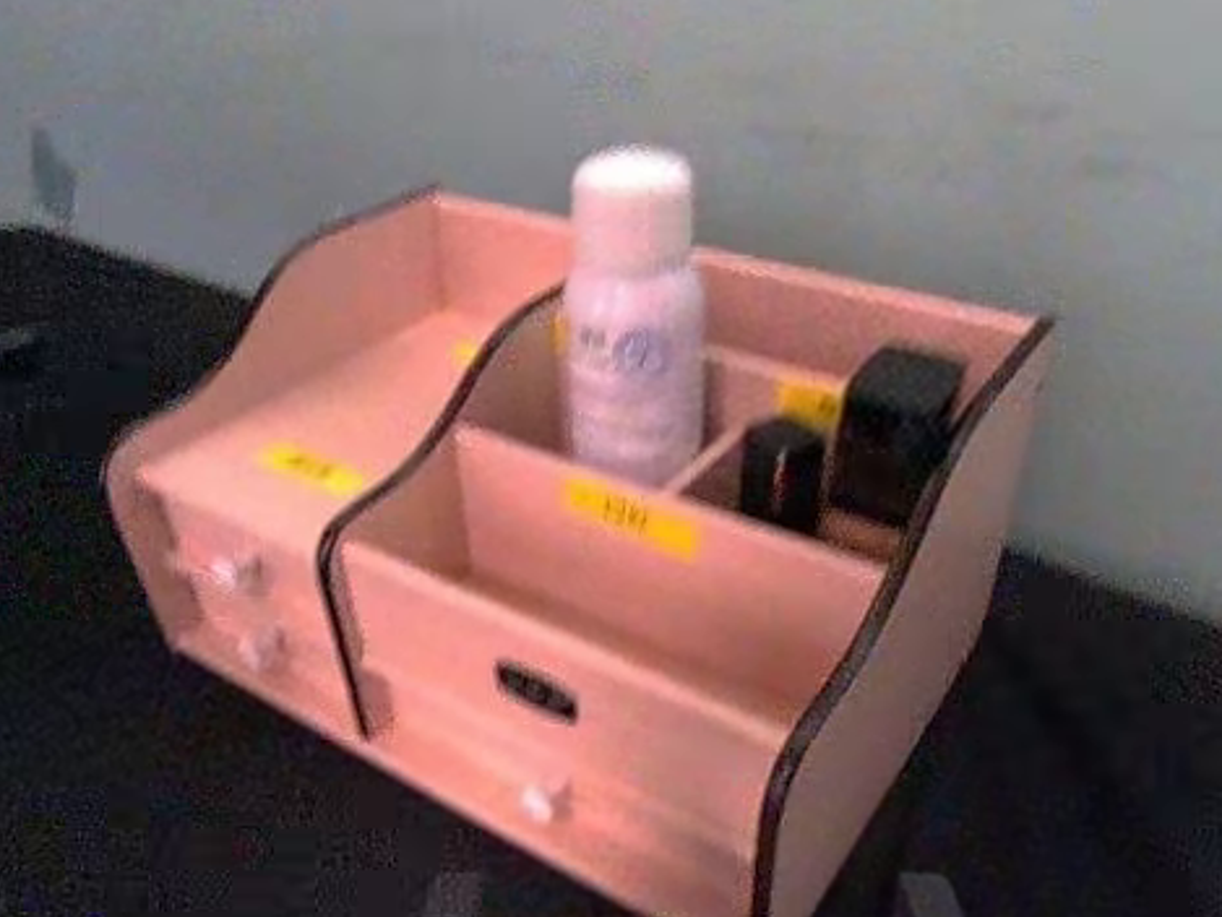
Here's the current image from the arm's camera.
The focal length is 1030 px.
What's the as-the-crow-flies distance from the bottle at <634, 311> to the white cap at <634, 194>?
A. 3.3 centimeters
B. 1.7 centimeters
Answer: A. 3.3 centimeters
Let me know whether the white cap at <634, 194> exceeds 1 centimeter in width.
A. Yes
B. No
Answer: A. Yes
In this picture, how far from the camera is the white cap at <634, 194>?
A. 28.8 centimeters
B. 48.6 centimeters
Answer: A. 28.8 centimeters
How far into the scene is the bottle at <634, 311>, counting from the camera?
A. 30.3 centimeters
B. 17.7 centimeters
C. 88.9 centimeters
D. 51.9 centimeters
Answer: A. 30.3 centimeters
